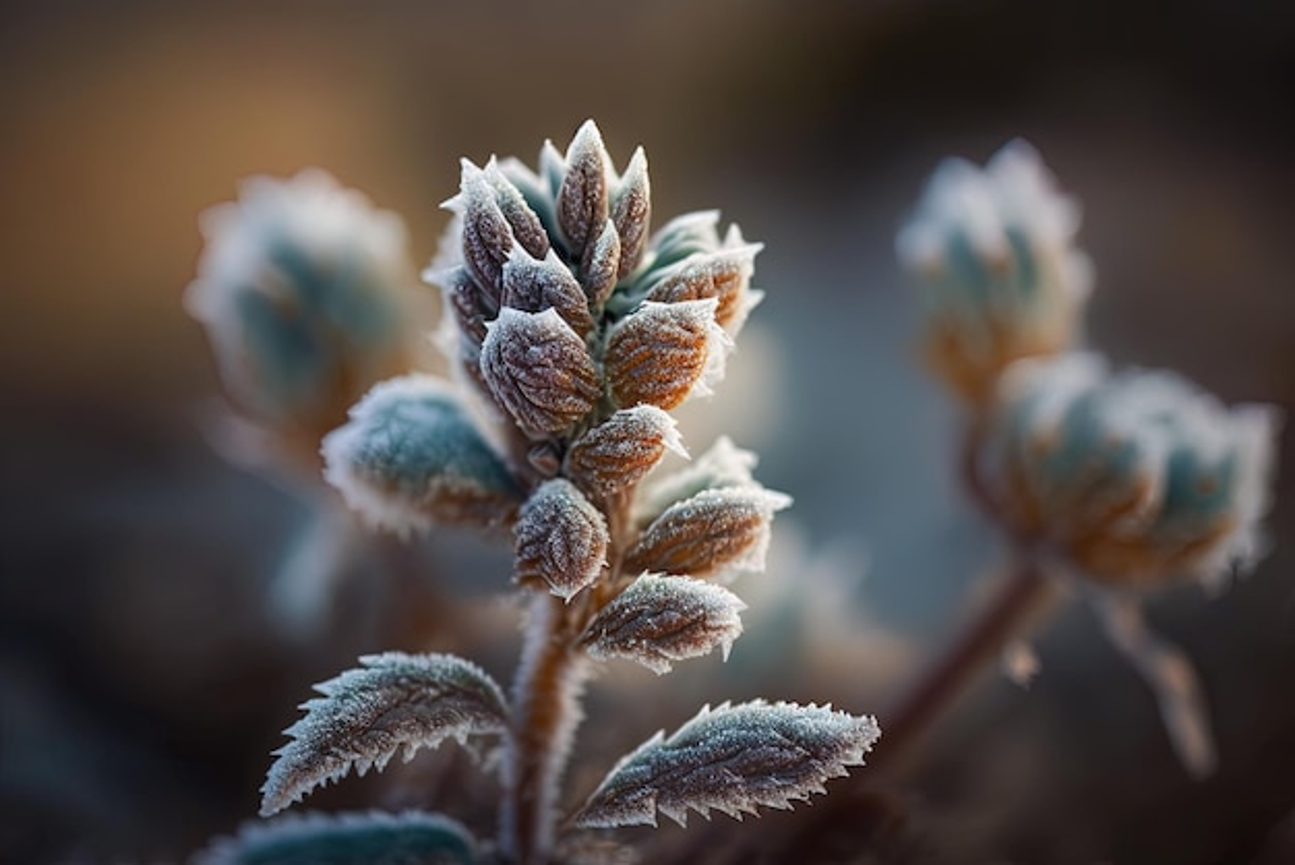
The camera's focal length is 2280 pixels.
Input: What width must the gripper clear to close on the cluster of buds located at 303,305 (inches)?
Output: 0.7 inches
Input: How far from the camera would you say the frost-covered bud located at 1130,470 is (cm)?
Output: 16.3 centimetres
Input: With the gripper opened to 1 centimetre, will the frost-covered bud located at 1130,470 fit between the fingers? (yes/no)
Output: No
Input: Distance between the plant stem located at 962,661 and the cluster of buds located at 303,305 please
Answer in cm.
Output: 5.7 centimetres
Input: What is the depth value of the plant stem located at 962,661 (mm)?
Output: 176 millimetres
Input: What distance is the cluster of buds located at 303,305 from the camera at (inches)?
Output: 6.8 inches
